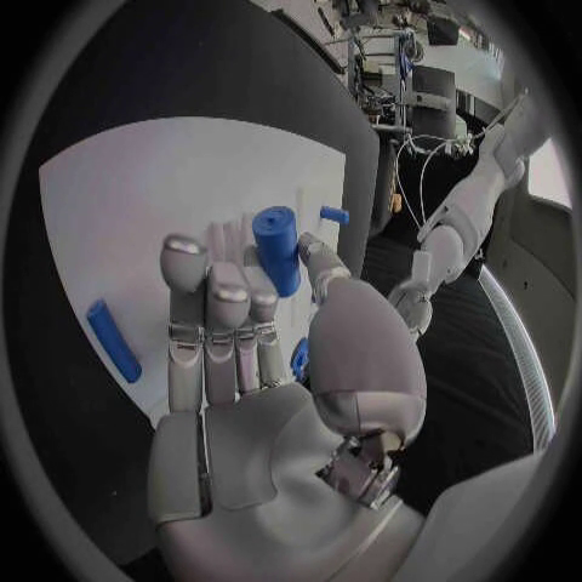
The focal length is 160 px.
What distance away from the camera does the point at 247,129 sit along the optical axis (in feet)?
0.369

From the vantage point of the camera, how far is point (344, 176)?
0.286 metres

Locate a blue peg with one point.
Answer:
[113, 340]

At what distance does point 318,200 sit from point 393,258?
2.168 meters

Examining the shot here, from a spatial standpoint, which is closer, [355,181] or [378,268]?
[355,181]

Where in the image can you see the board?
(121, 206)

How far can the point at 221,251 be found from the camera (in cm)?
13.1

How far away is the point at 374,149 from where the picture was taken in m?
0.418

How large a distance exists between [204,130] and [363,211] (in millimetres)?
492

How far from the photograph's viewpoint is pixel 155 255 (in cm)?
8.9

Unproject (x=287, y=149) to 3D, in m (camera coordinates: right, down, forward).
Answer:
(0.002, -0.123, 0.153)

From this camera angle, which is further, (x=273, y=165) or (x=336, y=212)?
(x=336, y=212)

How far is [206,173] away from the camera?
0.330 ft

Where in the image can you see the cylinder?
(277, 250)

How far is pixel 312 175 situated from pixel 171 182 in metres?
0.174

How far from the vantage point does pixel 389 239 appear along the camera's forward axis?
246.6 cm

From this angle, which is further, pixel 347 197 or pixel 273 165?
pixel 347 197

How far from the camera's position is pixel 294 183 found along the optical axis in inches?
6.91

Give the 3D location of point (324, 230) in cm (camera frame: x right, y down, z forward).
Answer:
(6.5, -8.1, 26.6)

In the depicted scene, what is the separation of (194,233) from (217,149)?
5.5cm
